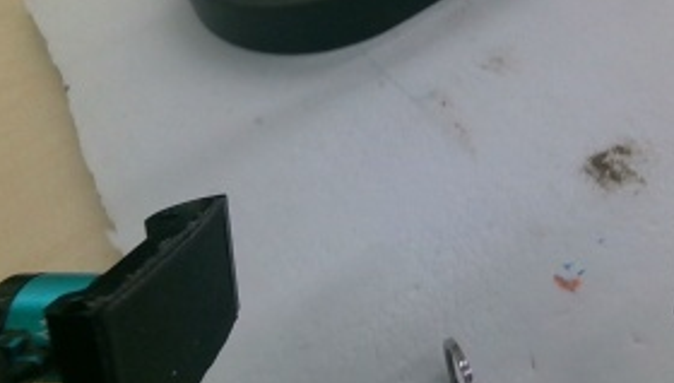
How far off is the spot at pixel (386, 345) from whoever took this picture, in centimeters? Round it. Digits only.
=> 18
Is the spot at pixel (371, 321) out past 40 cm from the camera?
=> No.
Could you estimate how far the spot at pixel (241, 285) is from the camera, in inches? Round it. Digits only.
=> 8
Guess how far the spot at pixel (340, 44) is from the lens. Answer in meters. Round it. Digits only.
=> 0.26
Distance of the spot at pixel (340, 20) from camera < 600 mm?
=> Yes.
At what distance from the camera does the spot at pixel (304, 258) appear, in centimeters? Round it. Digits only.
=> 20
